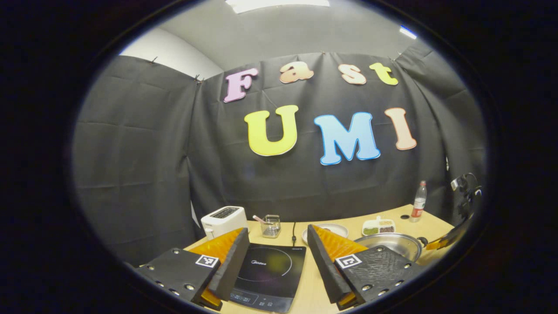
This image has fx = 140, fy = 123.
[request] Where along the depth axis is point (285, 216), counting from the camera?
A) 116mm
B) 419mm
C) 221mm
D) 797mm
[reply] D)
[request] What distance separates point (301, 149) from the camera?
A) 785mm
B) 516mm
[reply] A)
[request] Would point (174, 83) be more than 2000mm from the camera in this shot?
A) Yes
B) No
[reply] B)
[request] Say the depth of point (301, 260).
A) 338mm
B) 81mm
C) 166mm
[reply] A)
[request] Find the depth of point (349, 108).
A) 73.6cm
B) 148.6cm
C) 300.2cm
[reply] A)
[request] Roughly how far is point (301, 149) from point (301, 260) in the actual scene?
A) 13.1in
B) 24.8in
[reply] B)
